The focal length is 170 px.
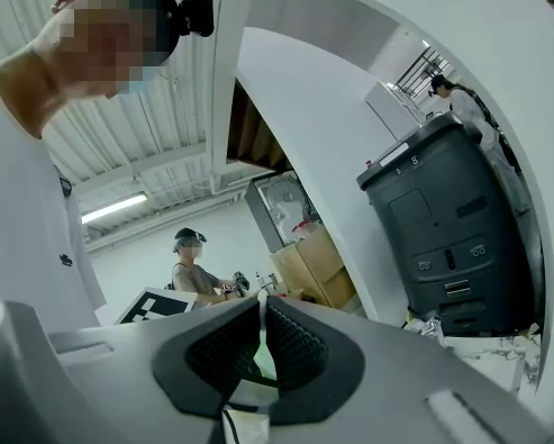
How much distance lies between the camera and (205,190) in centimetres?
317.6

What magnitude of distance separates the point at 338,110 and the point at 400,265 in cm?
127.5

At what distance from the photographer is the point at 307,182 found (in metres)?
0.963

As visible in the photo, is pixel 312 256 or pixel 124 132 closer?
pixel 312 256

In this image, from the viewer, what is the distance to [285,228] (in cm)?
171.4

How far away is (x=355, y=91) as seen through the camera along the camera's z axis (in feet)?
5.046

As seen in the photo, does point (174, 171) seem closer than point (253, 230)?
Yes

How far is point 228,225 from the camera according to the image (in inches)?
134.60

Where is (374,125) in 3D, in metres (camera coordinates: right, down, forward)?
(0.953, -0.920, 1.385)

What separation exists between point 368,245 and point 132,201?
2.584 meters

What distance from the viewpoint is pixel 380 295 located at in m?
0.839

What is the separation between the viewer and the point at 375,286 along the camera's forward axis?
2.782 feet

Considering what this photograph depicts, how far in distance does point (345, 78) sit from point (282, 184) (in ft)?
5.096

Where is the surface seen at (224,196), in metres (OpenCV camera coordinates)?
(-1.037, -0.508, 3.216)

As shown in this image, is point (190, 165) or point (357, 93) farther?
point (190, 165)

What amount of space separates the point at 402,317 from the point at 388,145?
4.589 feet

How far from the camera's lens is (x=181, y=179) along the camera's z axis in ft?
8.195
